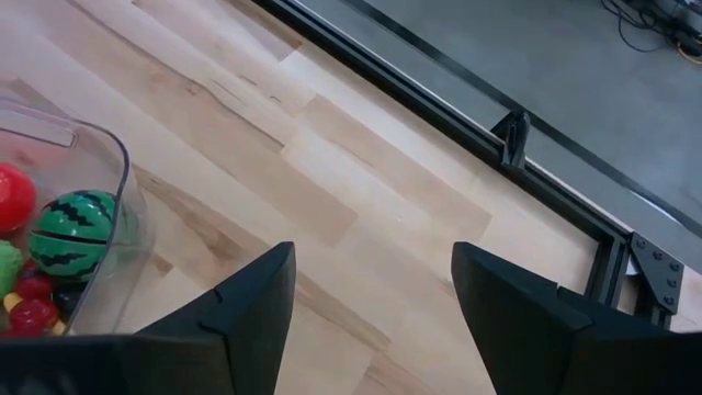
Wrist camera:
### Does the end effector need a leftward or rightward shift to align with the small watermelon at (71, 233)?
Left

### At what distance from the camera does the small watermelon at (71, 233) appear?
0.221m

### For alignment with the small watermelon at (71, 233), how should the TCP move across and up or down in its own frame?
0.185m to the left, then 0.045m down

